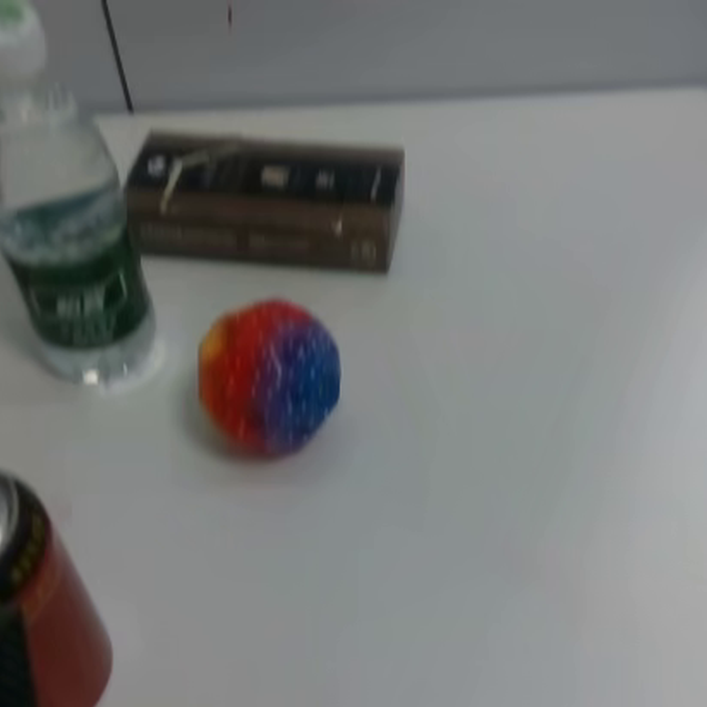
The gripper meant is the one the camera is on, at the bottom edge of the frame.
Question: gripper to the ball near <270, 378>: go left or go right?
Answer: left

